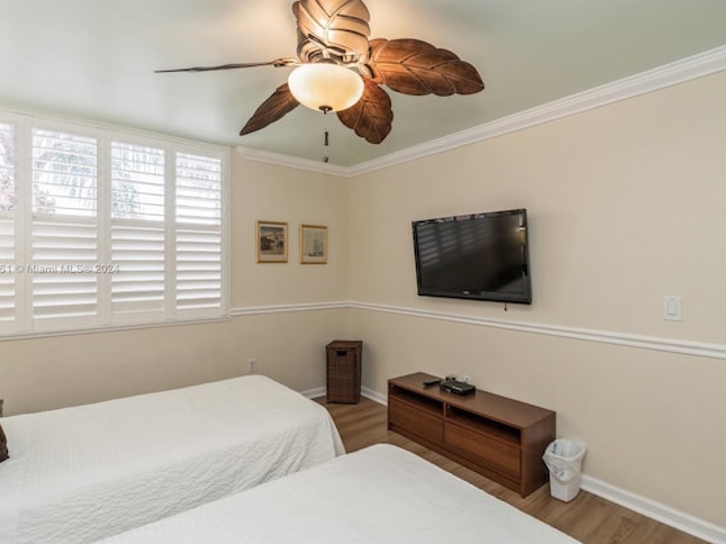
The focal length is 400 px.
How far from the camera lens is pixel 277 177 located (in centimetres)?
404

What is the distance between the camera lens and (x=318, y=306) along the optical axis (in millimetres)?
4336

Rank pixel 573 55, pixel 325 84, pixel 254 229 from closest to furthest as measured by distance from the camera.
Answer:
1. pixel 325 84
2. pixel 573 55
3. pixel 254 229

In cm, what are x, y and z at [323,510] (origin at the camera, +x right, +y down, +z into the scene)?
(-13, 81, 136)

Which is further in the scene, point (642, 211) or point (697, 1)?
point (642, 211)

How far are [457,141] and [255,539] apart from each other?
3031 millimetres

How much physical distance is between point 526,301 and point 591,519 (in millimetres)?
1323

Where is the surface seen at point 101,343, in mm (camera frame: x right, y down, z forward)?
(-2016, 549, 3135)

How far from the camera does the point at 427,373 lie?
3633 millimetres

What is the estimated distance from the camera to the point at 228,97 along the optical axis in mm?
2603

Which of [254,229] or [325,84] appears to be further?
[254,229]

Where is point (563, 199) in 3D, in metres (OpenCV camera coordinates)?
(1.35, -0.49, 2.68)

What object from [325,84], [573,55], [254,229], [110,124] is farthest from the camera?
[254,229]

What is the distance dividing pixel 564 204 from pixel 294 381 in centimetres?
298

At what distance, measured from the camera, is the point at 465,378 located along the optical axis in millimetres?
3303

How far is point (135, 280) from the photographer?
3255 mm

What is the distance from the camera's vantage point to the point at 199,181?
359cm

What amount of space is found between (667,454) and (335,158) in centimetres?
351

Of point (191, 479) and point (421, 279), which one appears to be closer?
point (191, 479)

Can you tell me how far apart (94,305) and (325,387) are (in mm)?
2302

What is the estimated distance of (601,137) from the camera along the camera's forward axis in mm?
2483

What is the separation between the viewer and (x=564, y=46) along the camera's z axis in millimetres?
1970

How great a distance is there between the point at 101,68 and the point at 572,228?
9.85ft
